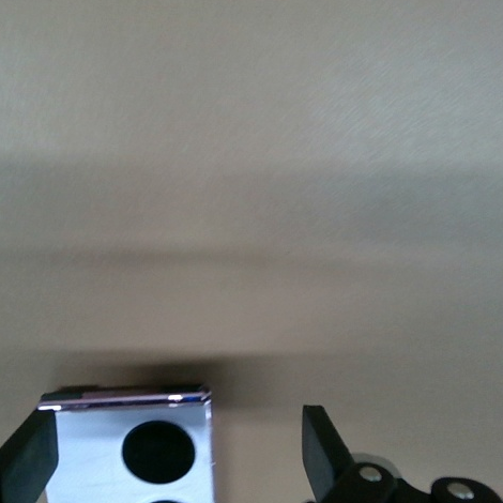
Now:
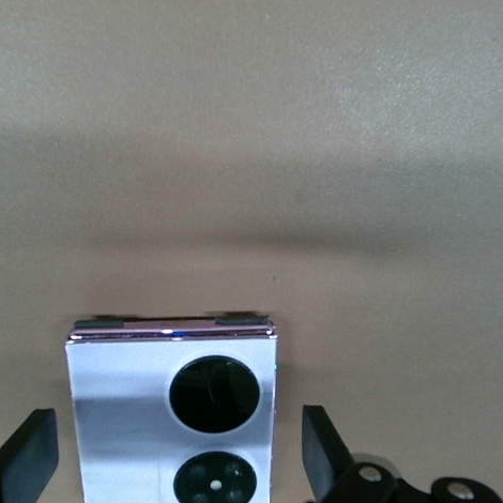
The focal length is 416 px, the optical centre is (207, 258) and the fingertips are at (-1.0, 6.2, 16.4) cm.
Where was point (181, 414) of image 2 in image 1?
[132, 468]
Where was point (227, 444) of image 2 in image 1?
[173, 493]
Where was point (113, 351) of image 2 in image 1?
[74, 419]
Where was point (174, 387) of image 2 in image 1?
[126, 446]
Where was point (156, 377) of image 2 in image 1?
[110, 439]
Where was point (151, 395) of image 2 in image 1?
[106, 454]
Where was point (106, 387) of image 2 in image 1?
[70, 448]
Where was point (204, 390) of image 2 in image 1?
[151, 448]
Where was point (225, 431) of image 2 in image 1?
[170, 482]
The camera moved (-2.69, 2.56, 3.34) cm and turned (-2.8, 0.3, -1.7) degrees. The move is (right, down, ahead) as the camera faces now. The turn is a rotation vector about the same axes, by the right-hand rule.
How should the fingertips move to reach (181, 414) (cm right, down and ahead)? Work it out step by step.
Match in image 1: (132, 468)
Lens distortion: small
With the camera's turn undone = (132, 468) rotated by (2.8, -0.3, 1.7) degrees = (126, 441)
Parallax in x = 126 - 181 = -55 px
Pixels from centre = 126 - 207 = -81 px
Depth = (focal length × move right - pixels from centre × move ahead) / parallax = (416 × (-2.69) - (-81) × 3.34) / (-55) = (-1119.04 - (-270.54)) / (-55) = -848.5 / (-55) = 15.4 cm
Right of the camera = (x - centre x) × depth / focal length = (181 - 207) × 15.4 / 416 = -1.0 cm
Down from the camera = (y - centre y) × depth / focal length = (414 - 258) × 15.4 / 416 = 5.8 cm
From the fingertips = (right, down, depth) - fingertips = (-1.0, 5.8, 15.4) - (-1.0, 6.2, 16.4) = (0.0, -0.4, -1.0) cm
Between the fingers? yes
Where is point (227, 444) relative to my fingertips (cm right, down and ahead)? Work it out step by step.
Match in image 1: (173, 493)
Lens distortion: small
With the camera's turn undone = (173, 493) rotated by (2.8, -0.3, 1.7) degrees = (165, 466)
Parallax in x = 165 - 227 = -62 px
Pixels from centre = 165 - 207 = -42 px
Depth = (focal length × move right - pixels from centre × move ahead) / parallax = (416 × (-2.69) - (-42) × 3.34) / (-62) = (-1119.04 - (-140.28)) / (-62) = -978.76 / (-62) = 15.8 cm
Right of the camera = (x - centre x) × depth / focal length = (227 - 207) × 15.8 / 416 = 0.8 cm
Down from the camera = (y - centre y) × depth / focal length = (444 - 258) × 15.8 / 416 = 7.1 cm
From the fingertips = (right, down, depth) - fingertips = (0.8, 7.1, 15.8) - (-1.0, 6.2, 16.4) = (1.8, 0.9, -0.6) cm
Between the fingers? yes
